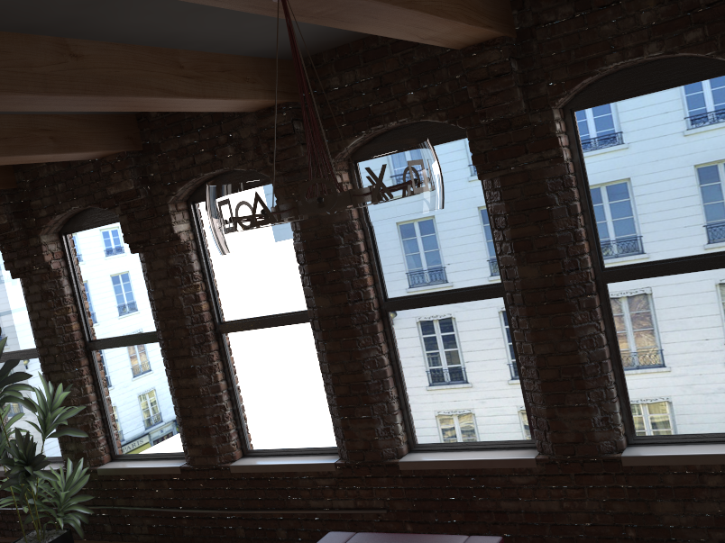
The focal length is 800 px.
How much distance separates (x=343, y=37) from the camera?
4.72 metres

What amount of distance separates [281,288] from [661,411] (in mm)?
2697

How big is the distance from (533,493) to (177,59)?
3.25 metres

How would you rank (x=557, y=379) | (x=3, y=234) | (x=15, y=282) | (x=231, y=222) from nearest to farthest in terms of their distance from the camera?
(x=231, y=222)
(x=557, y=379)
(x=3, y=234)
(x=15, y=282)

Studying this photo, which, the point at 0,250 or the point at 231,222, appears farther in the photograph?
the point at 0,250

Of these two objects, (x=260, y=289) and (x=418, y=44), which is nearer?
(x=418, y=44)

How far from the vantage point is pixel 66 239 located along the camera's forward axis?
6824 millimetres

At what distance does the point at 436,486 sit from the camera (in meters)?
5.21

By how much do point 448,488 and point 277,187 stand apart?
3.35 meters

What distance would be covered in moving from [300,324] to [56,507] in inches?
124

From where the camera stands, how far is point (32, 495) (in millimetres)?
6707

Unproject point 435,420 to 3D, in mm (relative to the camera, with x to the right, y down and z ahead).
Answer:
(483, 993, 5317)

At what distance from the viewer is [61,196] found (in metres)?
6.43

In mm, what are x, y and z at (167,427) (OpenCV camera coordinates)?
(-1587, 1268, 6585)

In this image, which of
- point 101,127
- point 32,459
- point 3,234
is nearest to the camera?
point 101,127

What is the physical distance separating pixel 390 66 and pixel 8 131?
239cm

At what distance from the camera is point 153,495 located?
6.55m

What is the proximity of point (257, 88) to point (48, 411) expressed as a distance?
131 inches

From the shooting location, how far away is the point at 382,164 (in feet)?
7.81

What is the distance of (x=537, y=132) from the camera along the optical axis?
4417 mm

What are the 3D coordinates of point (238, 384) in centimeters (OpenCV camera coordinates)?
(-94, 86, 612)

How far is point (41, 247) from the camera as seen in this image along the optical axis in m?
6.66
